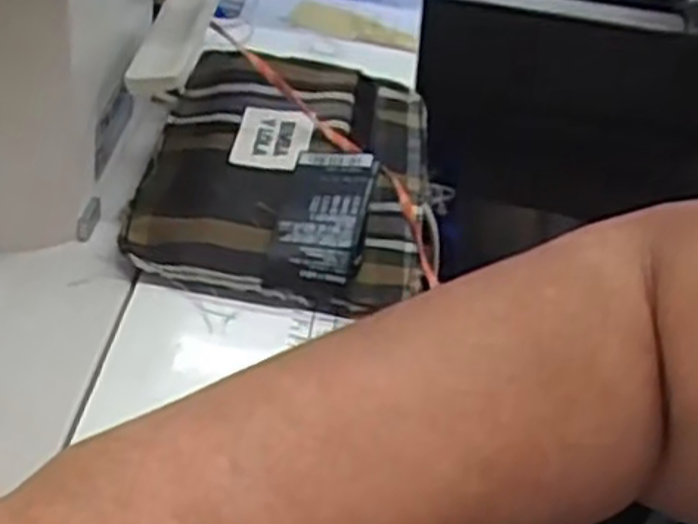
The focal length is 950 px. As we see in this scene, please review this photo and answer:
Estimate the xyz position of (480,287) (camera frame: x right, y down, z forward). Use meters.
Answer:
(0.043, 0.009, 0.321)

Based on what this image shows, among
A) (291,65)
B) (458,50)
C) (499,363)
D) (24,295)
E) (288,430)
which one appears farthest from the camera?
(458,50)

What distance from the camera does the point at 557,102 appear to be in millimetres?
768

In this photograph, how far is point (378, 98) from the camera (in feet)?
1.74

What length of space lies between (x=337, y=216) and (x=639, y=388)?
14.8 cm

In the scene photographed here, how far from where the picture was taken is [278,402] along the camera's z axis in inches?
10.70

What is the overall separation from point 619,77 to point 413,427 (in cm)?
54.4

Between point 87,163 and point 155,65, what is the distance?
5.0 cm

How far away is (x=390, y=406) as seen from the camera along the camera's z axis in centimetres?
27.8

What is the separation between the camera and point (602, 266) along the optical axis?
322 mm

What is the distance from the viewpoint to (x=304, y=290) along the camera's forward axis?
387mm

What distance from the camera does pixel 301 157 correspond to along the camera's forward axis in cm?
44.4

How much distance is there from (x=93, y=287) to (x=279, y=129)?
127 mm

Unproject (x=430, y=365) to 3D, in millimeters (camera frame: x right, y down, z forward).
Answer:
(24, 31, 289)

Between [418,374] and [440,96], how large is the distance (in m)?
0.49

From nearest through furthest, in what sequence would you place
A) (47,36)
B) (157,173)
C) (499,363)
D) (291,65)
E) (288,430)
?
(288,430) < (499,363) < (47,36) < (157,173) < (291,65)

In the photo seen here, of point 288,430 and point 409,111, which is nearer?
point 288,430

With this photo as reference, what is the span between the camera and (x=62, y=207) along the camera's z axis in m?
0.39

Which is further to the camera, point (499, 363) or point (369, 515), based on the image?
point (499, 363)

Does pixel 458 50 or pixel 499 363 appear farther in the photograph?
pixel 458 50

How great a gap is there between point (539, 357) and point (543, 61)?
0.48 m

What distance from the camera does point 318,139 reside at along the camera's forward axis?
0.45 meters

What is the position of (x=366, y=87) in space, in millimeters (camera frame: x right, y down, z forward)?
(9, -95, 528)
